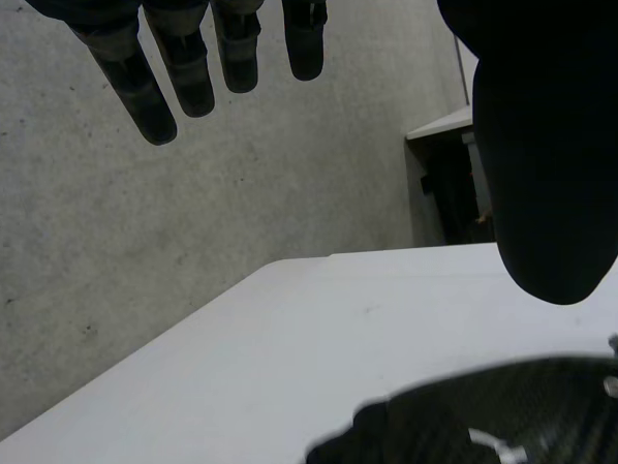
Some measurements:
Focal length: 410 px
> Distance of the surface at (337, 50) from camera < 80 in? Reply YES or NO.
YES
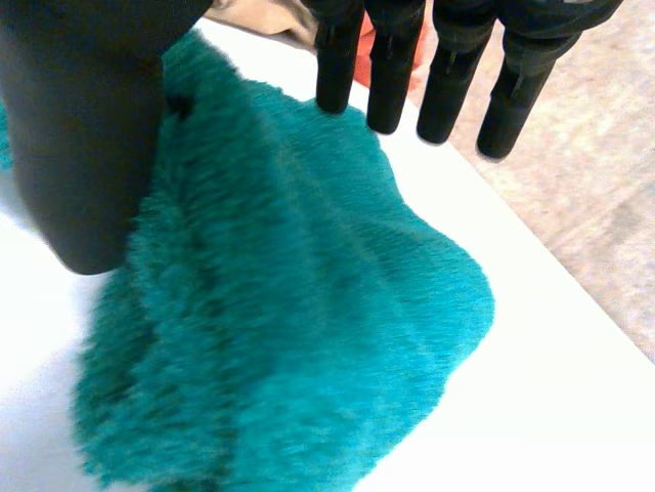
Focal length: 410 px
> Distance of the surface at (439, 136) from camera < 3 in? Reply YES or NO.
NO
